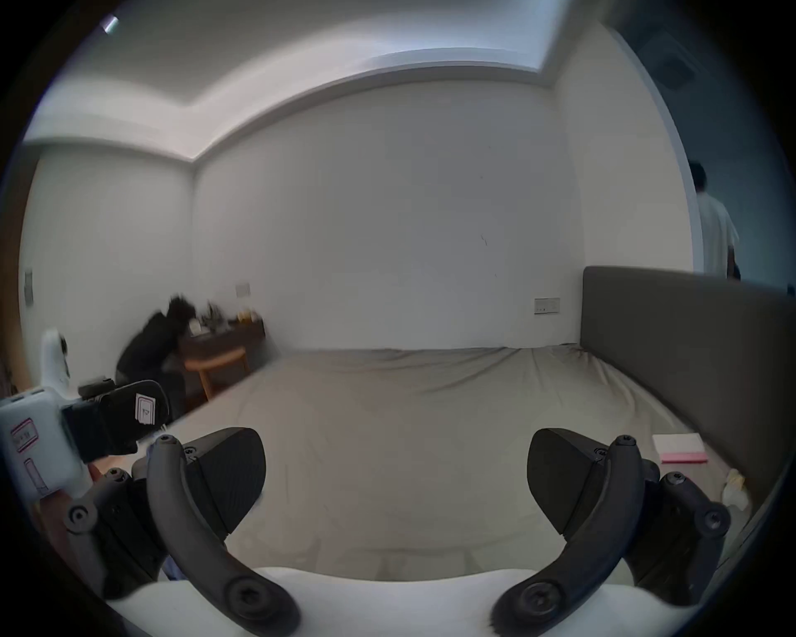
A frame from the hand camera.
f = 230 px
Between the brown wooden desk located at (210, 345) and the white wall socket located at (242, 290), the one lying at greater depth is the white wall socket.
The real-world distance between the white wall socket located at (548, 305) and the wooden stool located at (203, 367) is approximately 212.6 cm.
